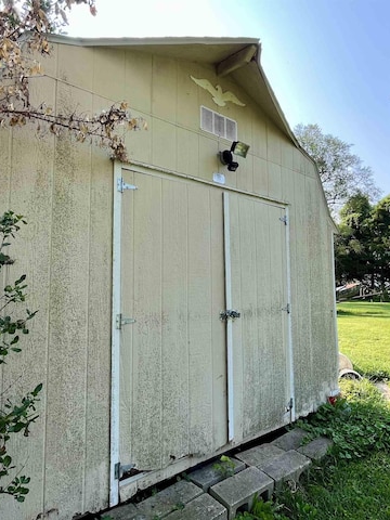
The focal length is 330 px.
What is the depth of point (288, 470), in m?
2.29
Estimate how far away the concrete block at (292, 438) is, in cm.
269.3
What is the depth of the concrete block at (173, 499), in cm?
190.3
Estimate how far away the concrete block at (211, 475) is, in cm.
218.9
